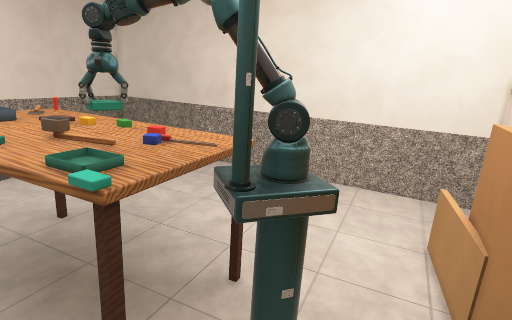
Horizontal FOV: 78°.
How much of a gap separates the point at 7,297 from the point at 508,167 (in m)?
2.319

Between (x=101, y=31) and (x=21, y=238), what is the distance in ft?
5.749

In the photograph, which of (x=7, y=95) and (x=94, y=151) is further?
(x=7, y=95)

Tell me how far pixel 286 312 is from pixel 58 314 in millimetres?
1097

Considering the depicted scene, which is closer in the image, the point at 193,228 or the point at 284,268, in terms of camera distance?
the point at 284,268

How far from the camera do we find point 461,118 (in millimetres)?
2885

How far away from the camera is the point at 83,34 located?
397.5cm

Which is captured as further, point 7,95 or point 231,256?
point 7,95

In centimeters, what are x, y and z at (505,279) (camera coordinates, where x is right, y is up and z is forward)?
(86.8, -41.6, 109.7)

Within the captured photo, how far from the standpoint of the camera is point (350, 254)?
210.0 centimetres

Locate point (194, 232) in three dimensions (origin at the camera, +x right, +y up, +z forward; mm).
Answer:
(-440, -518, 2255)

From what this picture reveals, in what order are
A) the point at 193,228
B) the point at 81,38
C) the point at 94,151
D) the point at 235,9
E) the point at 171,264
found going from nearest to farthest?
1. the point at 235,9
2. the point at 94,151
3. the point at 171,264
4. the point at 193,228
5. the point at 81,38

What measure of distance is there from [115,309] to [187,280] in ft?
2.698

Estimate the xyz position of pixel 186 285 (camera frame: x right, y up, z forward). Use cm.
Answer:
(-37.3, -67.4, 169.4)

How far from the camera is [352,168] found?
3.403 metres

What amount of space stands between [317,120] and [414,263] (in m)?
1.827

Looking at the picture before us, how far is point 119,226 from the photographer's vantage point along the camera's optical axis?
902 millimetres

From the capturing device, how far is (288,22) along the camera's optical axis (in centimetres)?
336.8

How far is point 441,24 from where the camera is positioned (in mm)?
2801

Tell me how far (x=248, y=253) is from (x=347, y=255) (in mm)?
656

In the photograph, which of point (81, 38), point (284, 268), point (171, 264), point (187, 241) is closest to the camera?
point (284, 268)

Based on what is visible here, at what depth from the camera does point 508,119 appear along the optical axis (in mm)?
2623

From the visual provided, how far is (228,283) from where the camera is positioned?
1.732m
